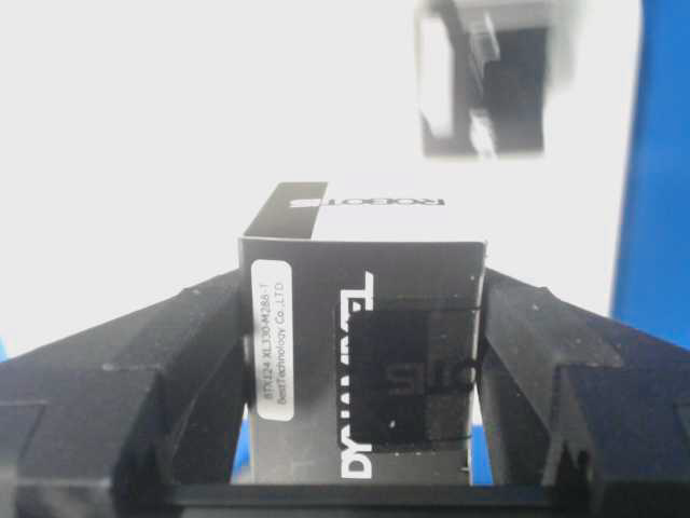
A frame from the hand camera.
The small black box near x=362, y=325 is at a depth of thirteen centimetres.
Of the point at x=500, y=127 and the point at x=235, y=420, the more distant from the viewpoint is the point at x=500, y=127.
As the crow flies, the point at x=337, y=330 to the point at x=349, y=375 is one centimetre.
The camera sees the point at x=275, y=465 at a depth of fifteen centimetres.
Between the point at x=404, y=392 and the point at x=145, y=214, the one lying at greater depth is the point at x=145, y=214.
